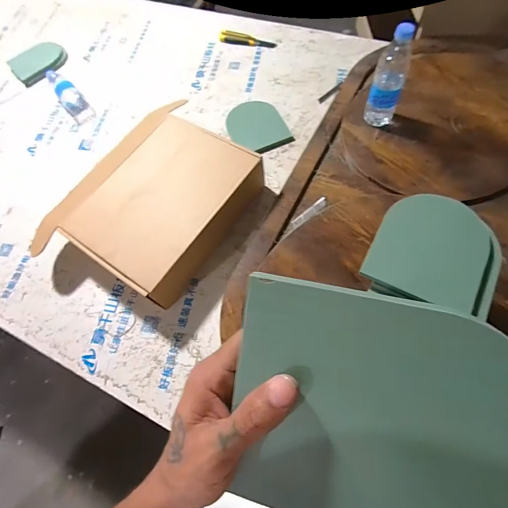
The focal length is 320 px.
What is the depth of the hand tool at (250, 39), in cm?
102.2
